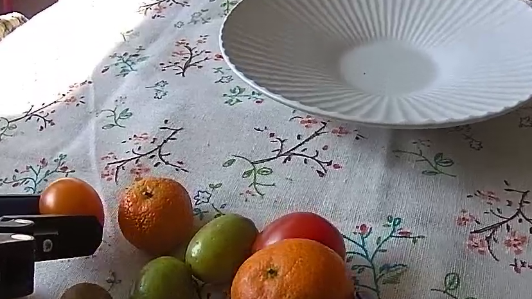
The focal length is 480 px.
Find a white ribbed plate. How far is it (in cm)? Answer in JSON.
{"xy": [403, 46], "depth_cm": 31.3}
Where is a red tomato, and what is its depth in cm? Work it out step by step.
Position in the image: (292, 223)
Endpoints: (261, 230), (341, 236)
Size in the image = sqrt((341 - 261)^2 + (236 - 230)^2) = 80 px
Actual size: about 3.1 cm
Distance from the camera = focal length * actual size / size in the image = 480 * 3.1 / 80 = 18.6 cm
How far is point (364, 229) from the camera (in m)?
0.217
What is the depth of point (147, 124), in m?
0.281
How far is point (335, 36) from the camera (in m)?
0.317
